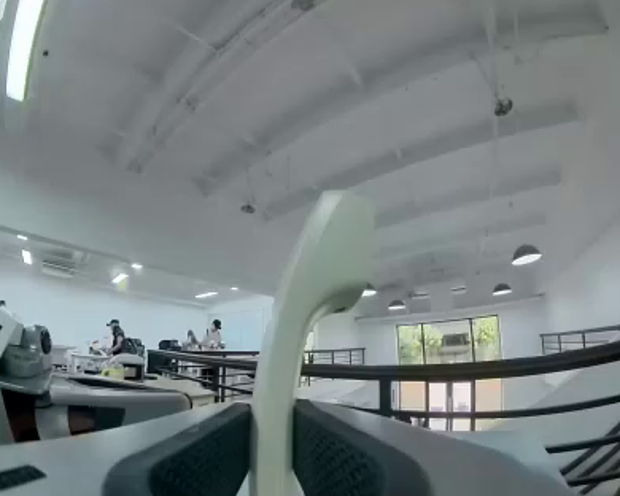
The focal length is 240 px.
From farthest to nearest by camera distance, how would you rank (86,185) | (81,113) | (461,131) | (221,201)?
(221,201)
(461,131)
(86,185)
(81,113)

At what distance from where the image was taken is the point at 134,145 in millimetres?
2765

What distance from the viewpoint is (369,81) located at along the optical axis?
8.600 feet

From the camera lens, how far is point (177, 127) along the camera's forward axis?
8.665 ft

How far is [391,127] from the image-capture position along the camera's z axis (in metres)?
3.356

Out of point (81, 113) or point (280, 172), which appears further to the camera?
point (280, 172)

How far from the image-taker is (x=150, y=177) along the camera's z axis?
3.442 meters

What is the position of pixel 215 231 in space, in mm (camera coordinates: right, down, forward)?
(-1830, -358, 4467)

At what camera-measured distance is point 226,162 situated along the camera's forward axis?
3.636m

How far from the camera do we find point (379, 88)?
8.467 feet

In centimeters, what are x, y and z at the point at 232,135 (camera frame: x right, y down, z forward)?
(-104.8, -161.5, 319.5)

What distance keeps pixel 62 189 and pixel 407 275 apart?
8.216 m

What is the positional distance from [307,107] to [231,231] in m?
2.804

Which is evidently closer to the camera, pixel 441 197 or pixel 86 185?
pixel 86 185

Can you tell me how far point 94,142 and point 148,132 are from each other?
3.229 feet

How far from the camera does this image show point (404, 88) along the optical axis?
2.569 metres

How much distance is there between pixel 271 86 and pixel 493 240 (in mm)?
5937
